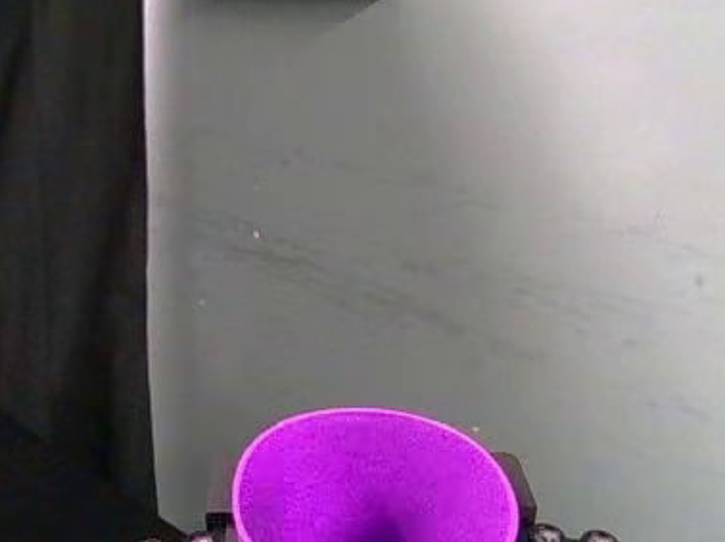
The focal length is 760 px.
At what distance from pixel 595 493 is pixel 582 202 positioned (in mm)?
279

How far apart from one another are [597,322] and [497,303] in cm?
9.9

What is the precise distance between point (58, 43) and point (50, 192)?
0.190m

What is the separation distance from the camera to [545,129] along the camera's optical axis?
0.716 m

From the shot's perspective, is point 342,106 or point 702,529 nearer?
point 702,529

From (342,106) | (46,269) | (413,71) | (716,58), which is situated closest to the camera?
(716,58)

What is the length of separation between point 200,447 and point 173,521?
0.152 metres

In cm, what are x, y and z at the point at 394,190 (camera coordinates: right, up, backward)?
(3.3, 8.8, -81.6)

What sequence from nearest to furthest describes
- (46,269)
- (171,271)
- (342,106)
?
(342,106) → (46,269) → (171,271)

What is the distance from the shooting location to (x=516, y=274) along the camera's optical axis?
29.75 inches

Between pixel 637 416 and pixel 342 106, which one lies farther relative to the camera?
pixel 342 106

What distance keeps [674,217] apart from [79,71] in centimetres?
70.1

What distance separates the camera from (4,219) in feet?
3.013

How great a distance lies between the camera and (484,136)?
0.751m

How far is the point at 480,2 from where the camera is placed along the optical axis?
2.396ft

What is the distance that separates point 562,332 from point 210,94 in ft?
1.706

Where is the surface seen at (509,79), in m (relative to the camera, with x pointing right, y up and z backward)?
(0.141, 0.186, -0.727)

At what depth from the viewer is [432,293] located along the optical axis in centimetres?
81.1

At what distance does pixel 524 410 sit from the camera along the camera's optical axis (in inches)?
30.52

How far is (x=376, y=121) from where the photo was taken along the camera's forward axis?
81.5cm

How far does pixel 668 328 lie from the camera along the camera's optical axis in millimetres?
687

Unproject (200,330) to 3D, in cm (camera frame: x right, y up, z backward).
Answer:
(-22.0, -7.9, -101.9)
